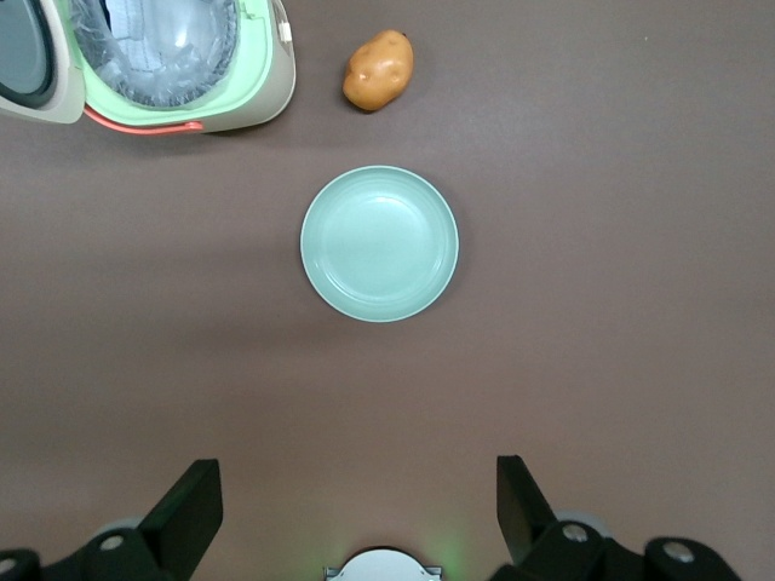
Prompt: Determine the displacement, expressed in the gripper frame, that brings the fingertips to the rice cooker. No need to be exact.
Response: left by 20 cm, up by 21 cm, forward by 27 cm

